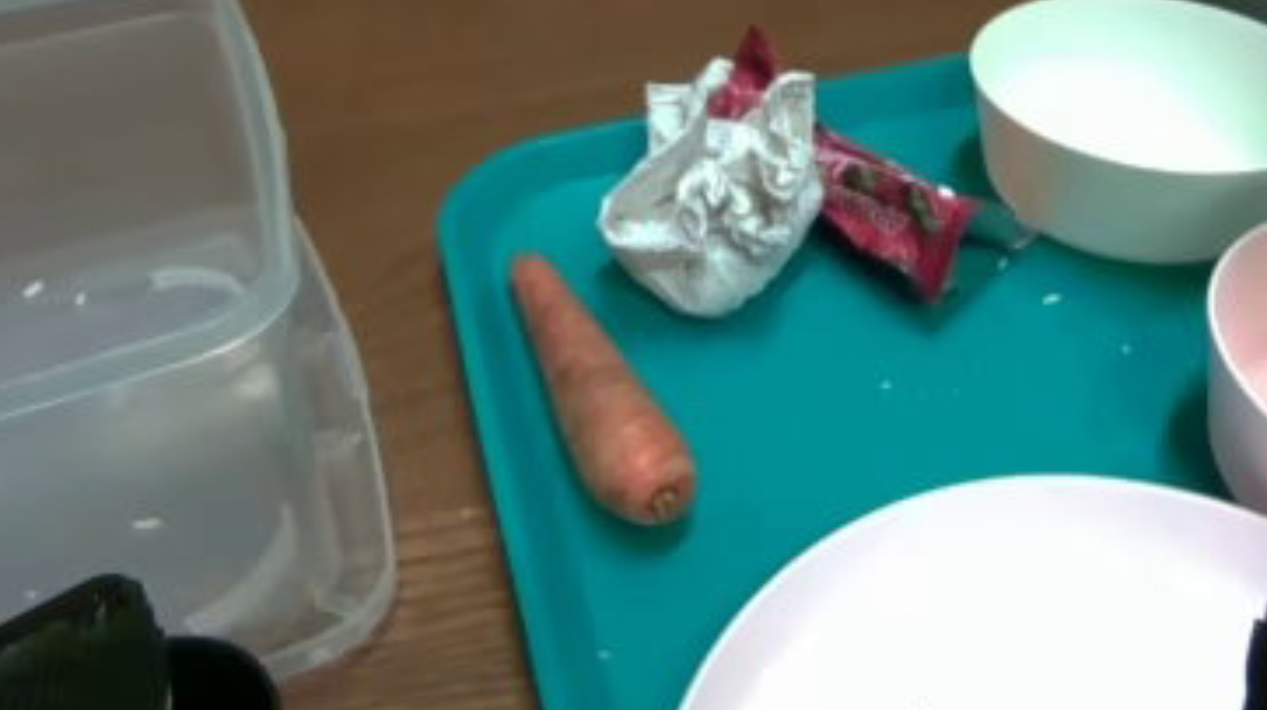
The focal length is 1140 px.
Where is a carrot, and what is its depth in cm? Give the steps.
Location: (624, 445)
Opposite edges: (558, 414), (627, 367)
Apparent size = sqrt((627 - 558)**2 + (414 - 367)**2) = 83 px
Real size ~ 2.2 cm
Depth = focal length * real size / apparent size = 1140 * 2.2 / 83 = 30.2 cm
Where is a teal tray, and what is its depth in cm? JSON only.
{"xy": [852, 396], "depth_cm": 33.3}
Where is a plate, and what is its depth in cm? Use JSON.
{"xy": [1023, 603], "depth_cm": 26.4}
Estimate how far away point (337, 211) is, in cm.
41.6
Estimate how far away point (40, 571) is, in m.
0.230
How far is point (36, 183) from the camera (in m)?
0.355
